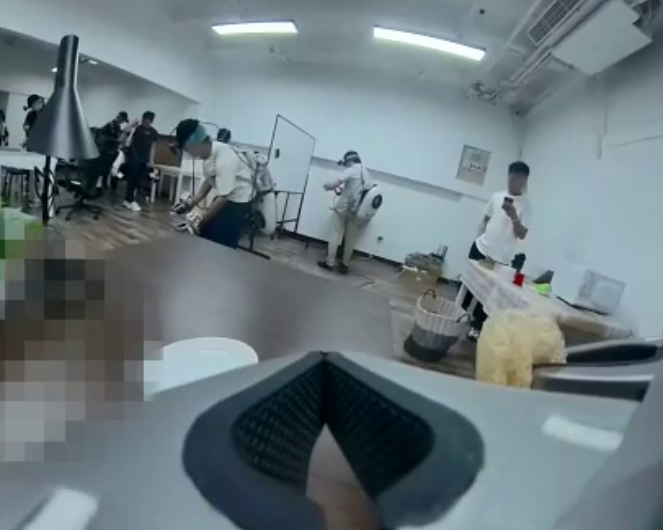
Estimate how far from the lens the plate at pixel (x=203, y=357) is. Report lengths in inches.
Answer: I'd estimate 13.6 inches.
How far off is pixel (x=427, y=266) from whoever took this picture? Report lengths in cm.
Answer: It's about 349.9 centimetres away.
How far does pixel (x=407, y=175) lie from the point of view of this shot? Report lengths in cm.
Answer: 340.5 centimetres, roughly.
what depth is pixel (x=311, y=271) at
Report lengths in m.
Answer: Roughly 2.955 metres.
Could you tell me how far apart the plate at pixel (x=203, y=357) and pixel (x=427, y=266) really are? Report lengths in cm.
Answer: It comes to 353.1 centimetres.
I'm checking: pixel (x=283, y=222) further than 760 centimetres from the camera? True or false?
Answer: false
